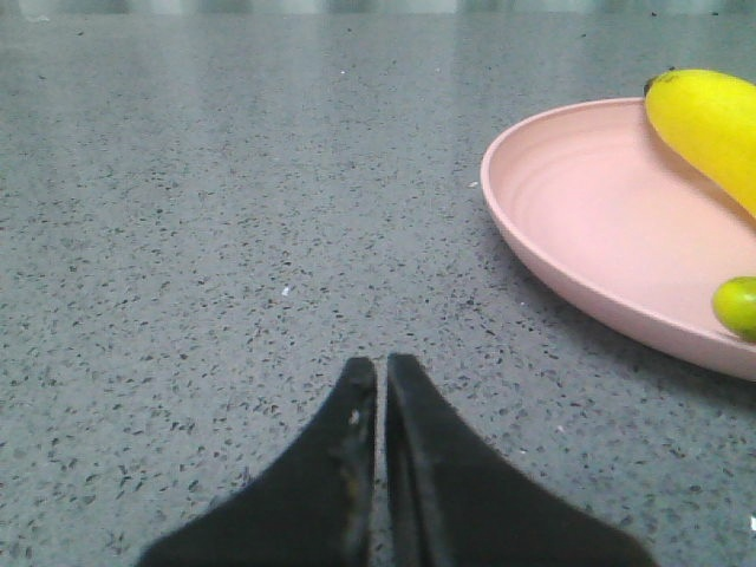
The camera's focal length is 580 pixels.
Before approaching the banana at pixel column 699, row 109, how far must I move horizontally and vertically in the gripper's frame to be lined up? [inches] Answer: right by 5.6 in; up by 1.7 in
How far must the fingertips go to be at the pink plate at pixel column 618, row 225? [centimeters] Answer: 17.7 cm
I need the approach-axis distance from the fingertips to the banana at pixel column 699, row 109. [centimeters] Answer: 16.3 cm
